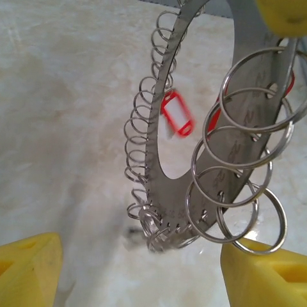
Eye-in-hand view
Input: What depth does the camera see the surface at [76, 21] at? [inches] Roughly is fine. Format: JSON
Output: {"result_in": 19}
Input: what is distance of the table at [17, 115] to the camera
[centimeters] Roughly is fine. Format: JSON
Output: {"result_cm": 31}
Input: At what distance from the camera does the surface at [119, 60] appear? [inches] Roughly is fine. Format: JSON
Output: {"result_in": 16}
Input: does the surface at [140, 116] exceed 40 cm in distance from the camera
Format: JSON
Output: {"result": false}
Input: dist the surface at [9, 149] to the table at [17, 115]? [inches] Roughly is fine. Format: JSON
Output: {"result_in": 2}
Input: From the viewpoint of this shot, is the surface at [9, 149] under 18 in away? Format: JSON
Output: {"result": true}
